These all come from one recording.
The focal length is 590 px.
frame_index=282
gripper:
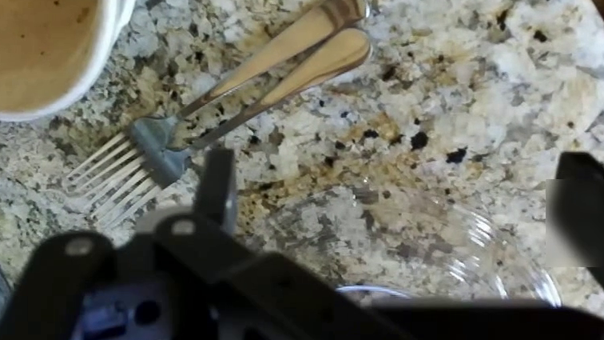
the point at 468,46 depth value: 29.2 cm
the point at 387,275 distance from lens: 38.0 cm
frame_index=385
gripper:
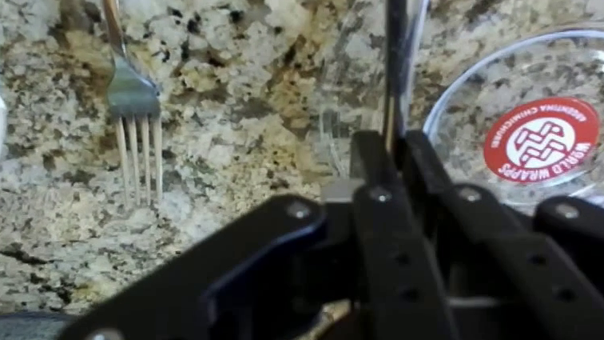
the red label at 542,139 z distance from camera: 27.4 cm
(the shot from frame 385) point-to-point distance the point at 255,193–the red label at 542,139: 15.4 cm
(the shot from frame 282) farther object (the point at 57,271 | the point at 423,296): the point at 423,296
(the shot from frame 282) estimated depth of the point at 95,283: 10.1 cm
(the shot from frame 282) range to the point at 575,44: 28.2 cm
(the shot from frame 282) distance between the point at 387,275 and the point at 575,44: 17.8 cm
